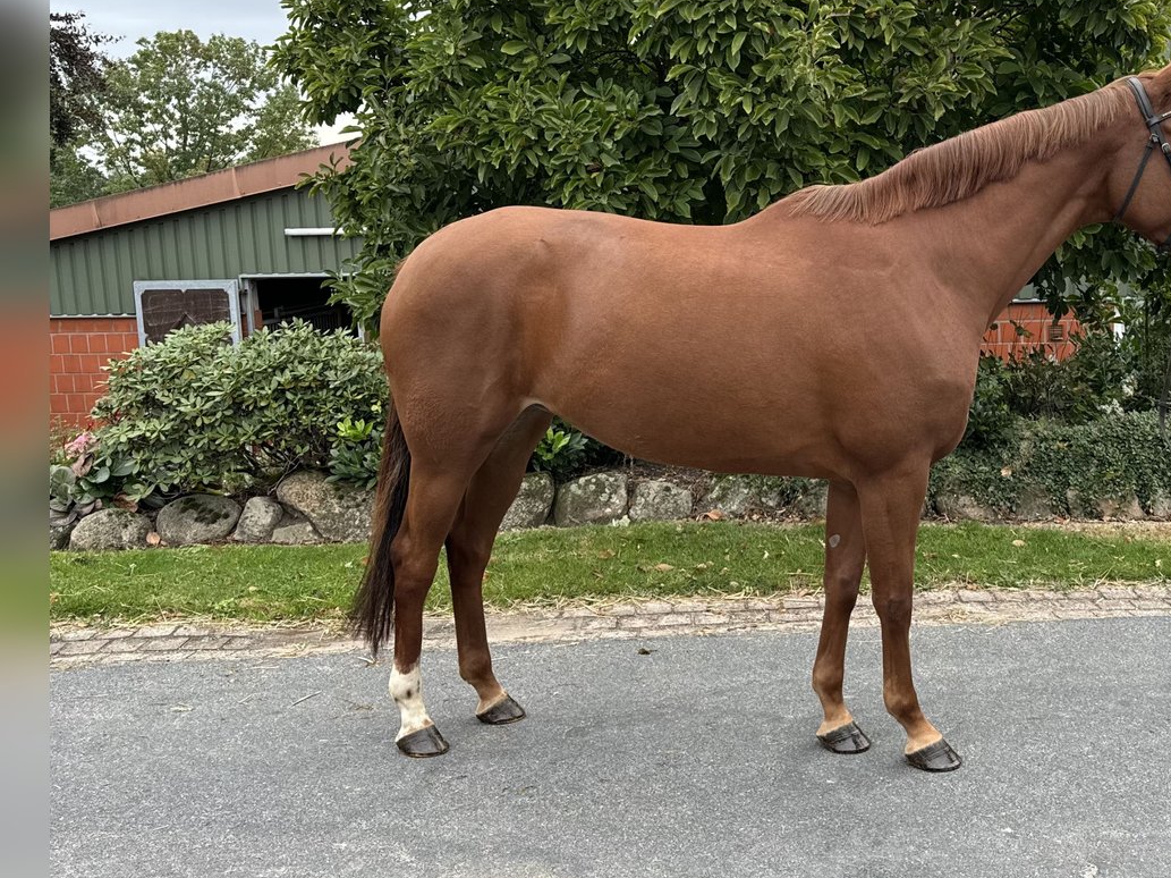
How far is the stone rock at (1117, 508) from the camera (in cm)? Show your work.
Edges: (1096, 511), (1142, 508)
Actual size ~ 31.3 cm
Size in the image = sqrt((1142 - 1096)**2 + (511 - 508)**2) = 46 px
Focal length ~ 920 px
Distance = focal length * actual size / size in the image = 920 * 31.3 / 46 = 626.0 cm
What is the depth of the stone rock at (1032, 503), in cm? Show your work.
Edges: (1015, 510), (1055, 510)
Actual size ~ 28.0 cm
Size in the image = 1055 - 1015 = 40 px
Distance = focal length * actual size / size in the image = 920 * 28.0 / 40 = 644.0 cm
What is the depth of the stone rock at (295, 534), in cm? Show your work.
Edges: (270, 539), (321, 539)
Actual size ~ 34.9 cm
Size in the image = 321 - 270 = 51 px
Distance = focal length * actual size / size in the image = 920 * 34.9 / 51 = 629.6 cm
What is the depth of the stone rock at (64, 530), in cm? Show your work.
Edges: (62, 513), (62, 550)
Actual size ~ 24.7 cm
Size in the image = 550 - 513 = 37 px
Distance = focal length * actual size / size in the image = 920 * 24.7 / 37 = 614.2 cm
